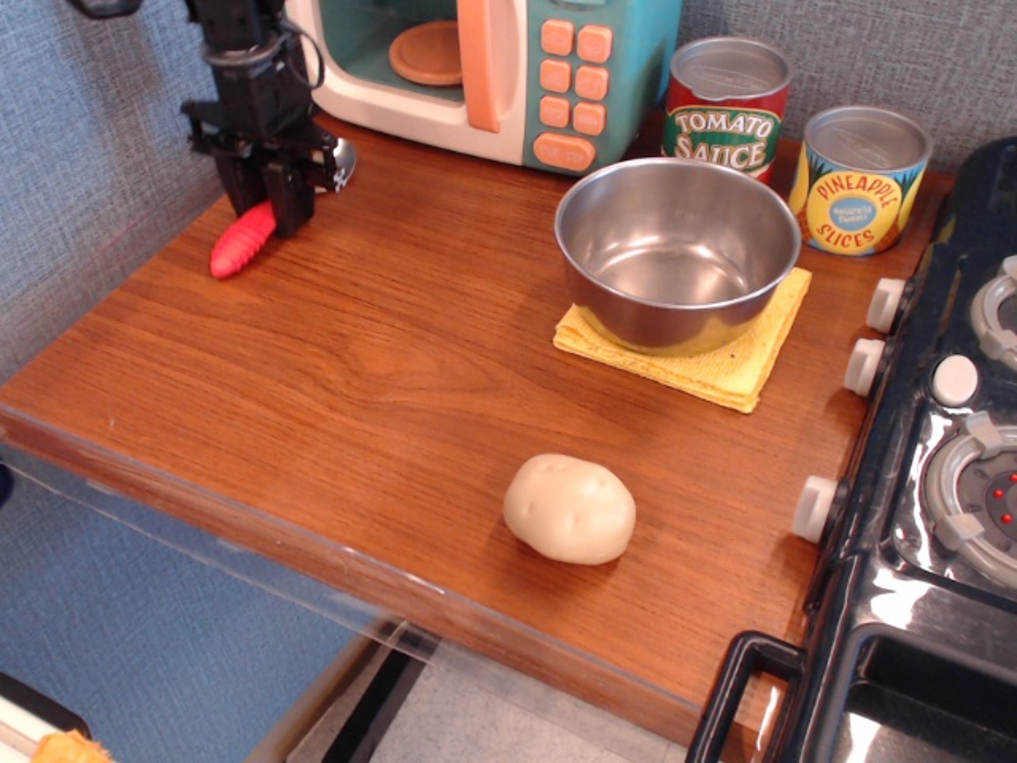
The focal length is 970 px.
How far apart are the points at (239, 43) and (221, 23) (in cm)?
1.3
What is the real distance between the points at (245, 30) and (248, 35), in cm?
0.3
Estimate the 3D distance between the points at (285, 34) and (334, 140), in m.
0.060
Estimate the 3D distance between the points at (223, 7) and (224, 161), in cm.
9.1
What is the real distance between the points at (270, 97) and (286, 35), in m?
0.033
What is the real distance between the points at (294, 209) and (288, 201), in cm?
0.7
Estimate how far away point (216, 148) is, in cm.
53.6
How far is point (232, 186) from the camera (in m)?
0.548
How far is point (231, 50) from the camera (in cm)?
48.7
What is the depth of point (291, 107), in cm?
52.6
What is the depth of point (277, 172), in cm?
52.2
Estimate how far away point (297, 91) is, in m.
0.527
